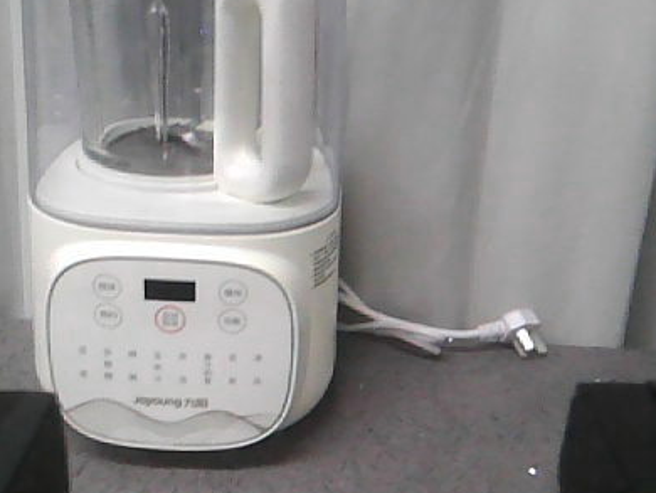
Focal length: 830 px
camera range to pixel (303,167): 49 centimeters
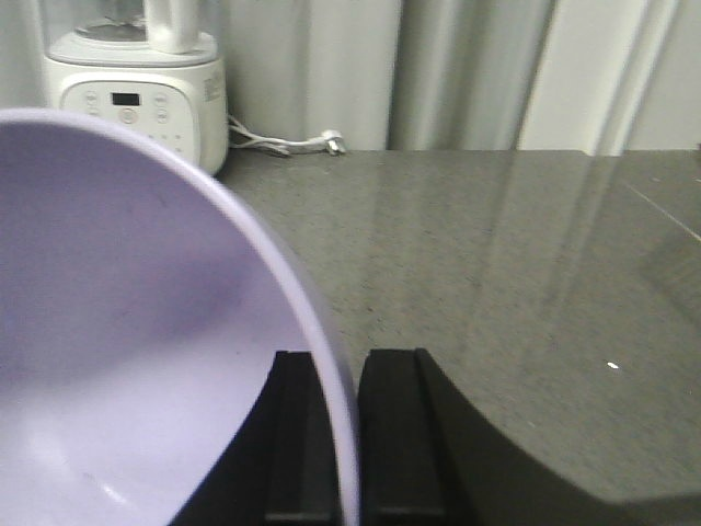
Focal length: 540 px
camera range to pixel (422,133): 90 centimeters
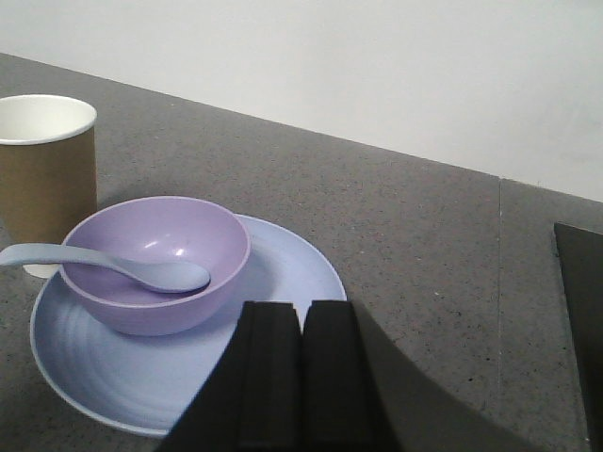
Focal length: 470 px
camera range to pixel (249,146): 65 centimeters
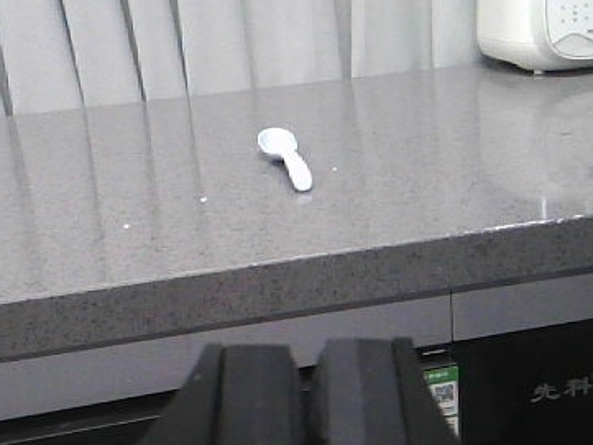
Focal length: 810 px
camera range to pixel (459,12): 115 centimeters
